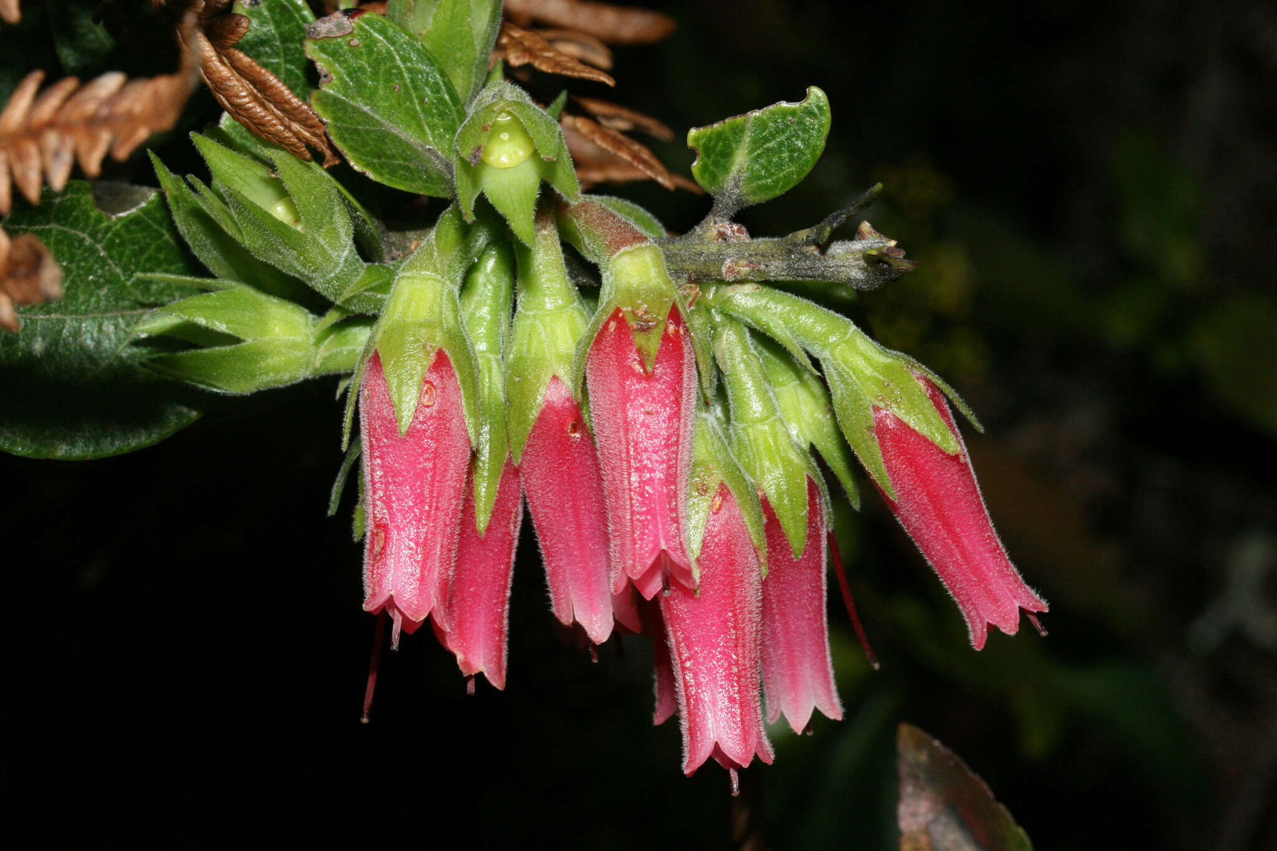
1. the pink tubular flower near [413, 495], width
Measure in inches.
Looks like 0.3 inches.
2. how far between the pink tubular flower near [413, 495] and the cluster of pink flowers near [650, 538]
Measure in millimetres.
Estimated: 18 millimetres.
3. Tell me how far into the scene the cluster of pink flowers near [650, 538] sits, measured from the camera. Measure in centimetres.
Approximately 11.9 centimetres.
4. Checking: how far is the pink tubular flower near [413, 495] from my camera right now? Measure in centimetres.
The camera is 11.8 centimetres from the pink tubular flower near [413, 495].
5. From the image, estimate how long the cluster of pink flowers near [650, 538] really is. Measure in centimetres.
About 5.3 centimetres.
